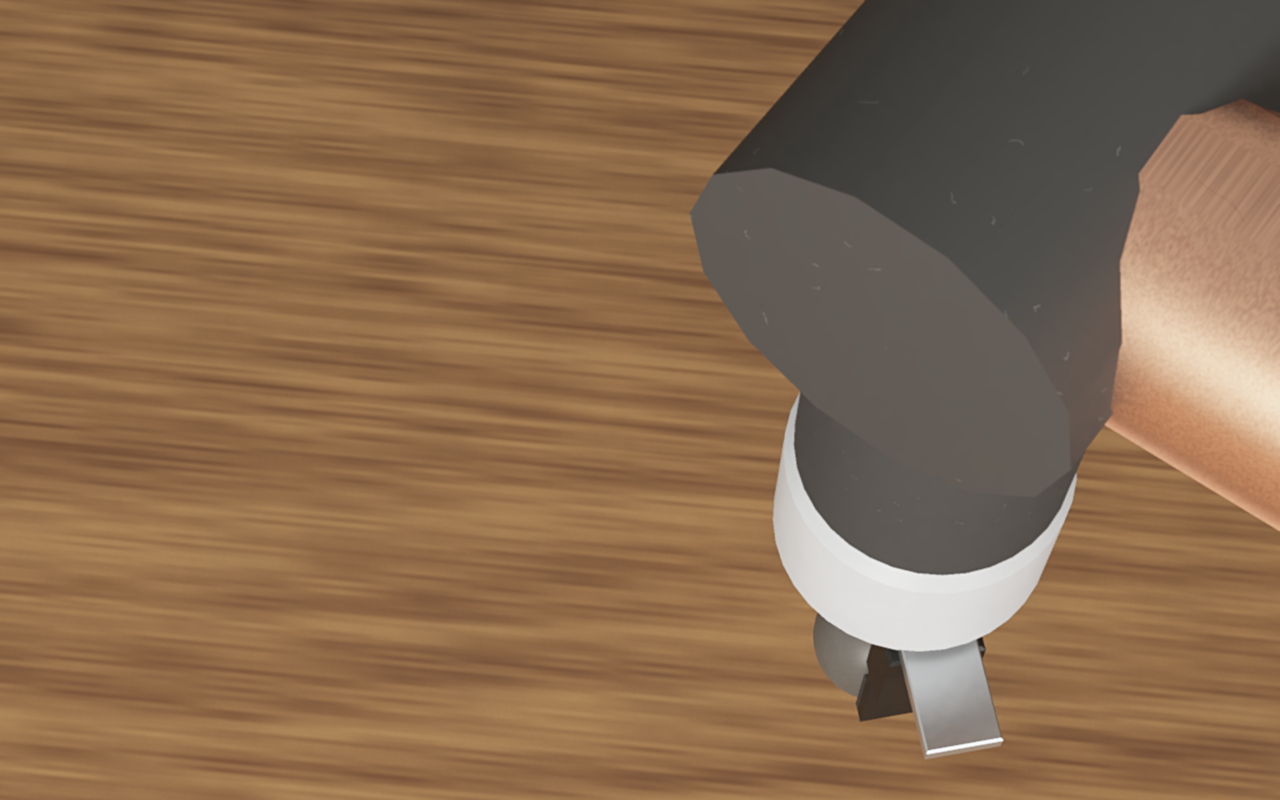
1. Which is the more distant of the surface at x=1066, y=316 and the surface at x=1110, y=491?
the surface at x=1110, y=491
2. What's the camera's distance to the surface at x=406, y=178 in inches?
about 40.5 in
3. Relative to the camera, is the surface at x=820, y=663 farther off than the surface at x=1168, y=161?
yes
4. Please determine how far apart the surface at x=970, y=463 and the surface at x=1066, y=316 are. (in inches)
about 2.3 in
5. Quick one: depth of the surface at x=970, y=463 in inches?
about 21.4 in
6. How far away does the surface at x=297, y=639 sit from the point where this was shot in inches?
about 37.2 in
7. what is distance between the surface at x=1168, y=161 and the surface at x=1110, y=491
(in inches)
about 19.0 in
